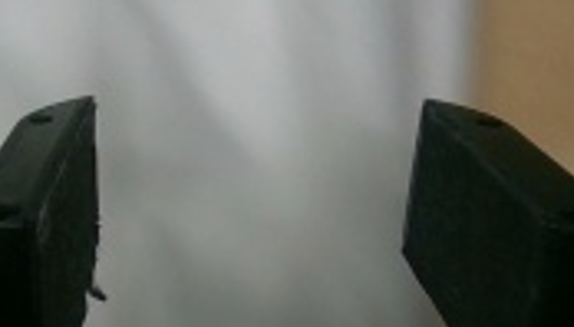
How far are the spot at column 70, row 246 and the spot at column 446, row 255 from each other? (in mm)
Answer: 46 millimetres
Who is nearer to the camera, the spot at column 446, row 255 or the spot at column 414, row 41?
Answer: the spot at column 446, row 255
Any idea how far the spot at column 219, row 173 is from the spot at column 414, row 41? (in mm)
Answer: 65 millimetres
